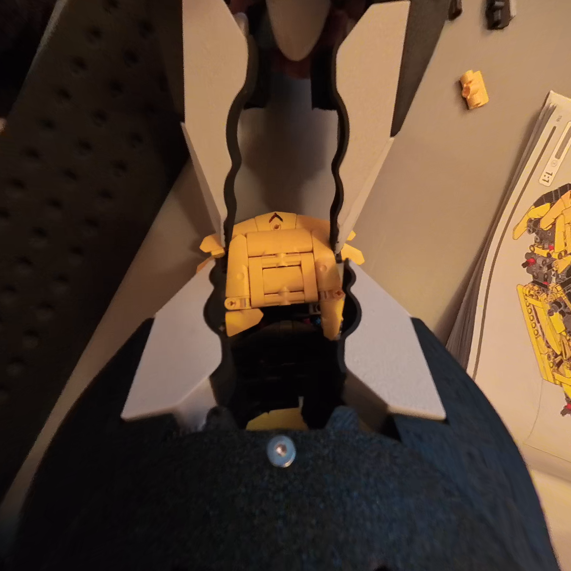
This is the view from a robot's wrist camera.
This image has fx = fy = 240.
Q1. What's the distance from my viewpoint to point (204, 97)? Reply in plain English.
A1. It's roughly 0.099 m from the lens.

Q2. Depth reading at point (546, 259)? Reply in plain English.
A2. Estimated at 0.181 m.

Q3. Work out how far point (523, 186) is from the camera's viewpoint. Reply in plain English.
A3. Approximately 0.179 m.

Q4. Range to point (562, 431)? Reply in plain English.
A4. Depth: 0.159 m.

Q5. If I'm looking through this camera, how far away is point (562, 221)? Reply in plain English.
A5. Roughly 0.181 m.

